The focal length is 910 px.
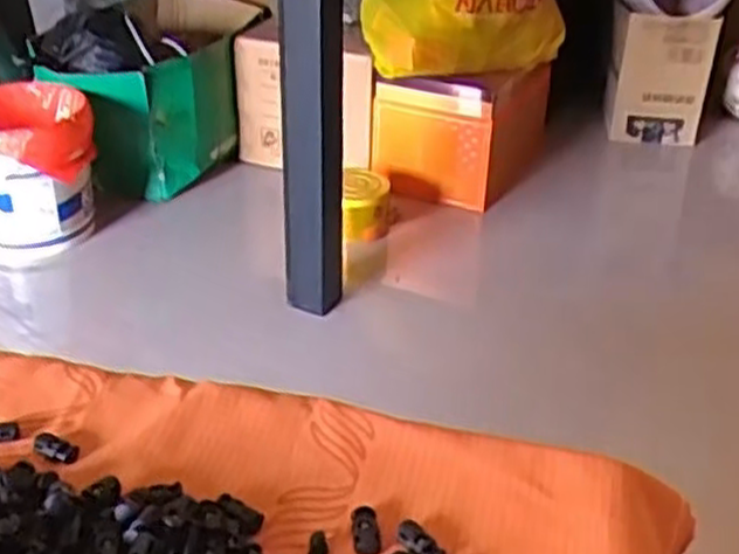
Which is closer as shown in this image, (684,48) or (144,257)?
(144,257)

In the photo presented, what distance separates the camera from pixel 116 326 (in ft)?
5.837

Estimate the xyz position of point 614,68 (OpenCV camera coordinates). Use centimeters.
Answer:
(58.3, -49.8, 218.1)

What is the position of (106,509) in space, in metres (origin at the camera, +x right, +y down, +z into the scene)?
(-0.134, 0.118, 0.462)

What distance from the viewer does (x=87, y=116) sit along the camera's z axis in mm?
1641

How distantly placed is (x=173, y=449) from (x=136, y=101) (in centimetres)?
129.0

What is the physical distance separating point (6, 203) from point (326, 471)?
1267 millimetres

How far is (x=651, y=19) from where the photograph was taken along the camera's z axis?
2.184m

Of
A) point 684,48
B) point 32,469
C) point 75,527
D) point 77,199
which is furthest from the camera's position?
point 684,48

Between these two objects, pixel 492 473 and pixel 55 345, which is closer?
pixel 492 473

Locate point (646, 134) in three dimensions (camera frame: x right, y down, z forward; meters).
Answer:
(0.696, -0.359, 2.319)

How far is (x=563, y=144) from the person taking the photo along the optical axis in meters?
2.157

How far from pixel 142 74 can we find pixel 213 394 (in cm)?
125.8

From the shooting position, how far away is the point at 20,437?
53.4 centimetres

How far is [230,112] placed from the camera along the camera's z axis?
187.6 cm

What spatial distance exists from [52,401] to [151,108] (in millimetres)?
1259

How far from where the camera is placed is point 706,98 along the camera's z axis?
2.374 metres

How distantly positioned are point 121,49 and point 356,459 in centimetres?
135.8

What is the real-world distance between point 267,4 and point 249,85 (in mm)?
226

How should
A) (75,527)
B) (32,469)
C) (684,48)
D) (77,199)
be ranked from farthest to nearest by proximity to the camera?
(684,48) → (77,199) → (32,469) → (75,527)

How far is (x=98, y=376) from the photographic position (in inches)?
22.85

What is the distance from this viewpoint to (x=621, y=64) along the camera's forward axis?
2197 mm

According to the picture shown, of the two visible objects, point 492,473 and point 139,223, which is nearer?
point 492,473
